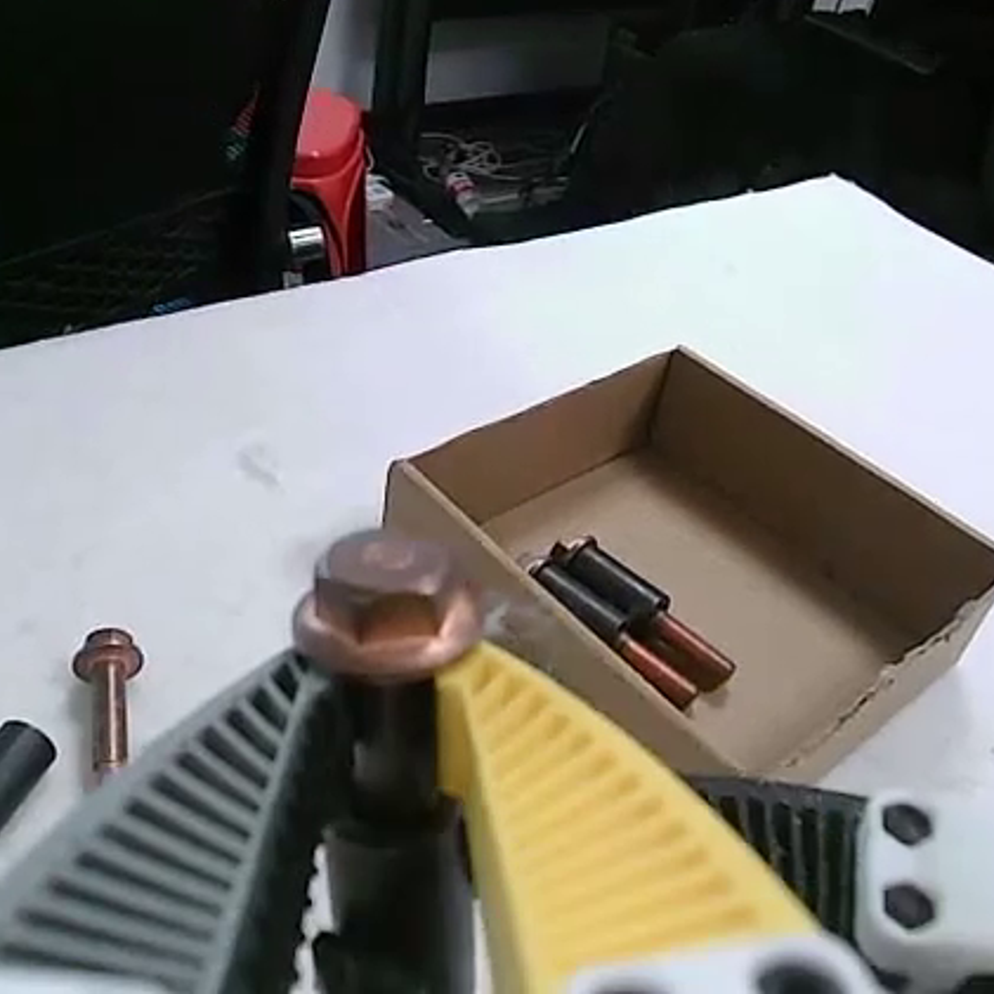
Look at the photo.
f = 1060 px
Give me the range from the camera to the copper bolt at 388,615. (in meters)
0.115 meters
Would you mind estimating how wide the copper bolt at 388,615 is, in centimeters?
1.9 centimeters
